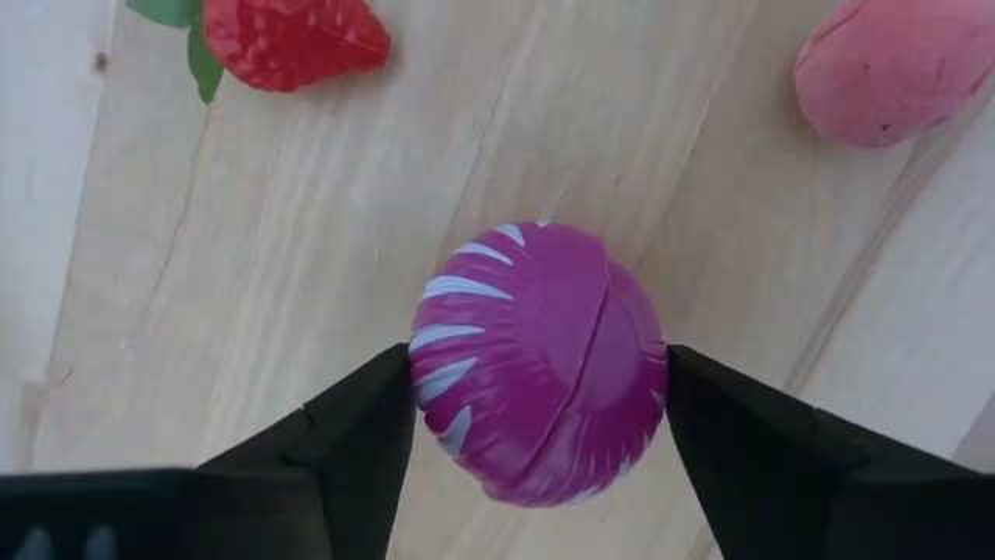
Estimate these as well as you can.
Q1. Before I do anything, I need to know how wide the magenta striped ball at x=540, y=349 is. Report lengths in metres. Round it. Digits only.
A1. 0.05

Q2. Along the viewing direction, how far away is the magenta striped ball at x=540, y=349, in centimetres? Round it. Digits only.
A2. 9

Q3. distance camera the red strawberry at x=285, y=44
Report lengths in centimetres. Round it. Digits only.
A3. 10

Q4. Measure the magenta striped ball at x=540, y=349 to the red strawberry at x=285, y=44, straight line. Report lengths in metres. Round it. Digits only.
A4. 0.08

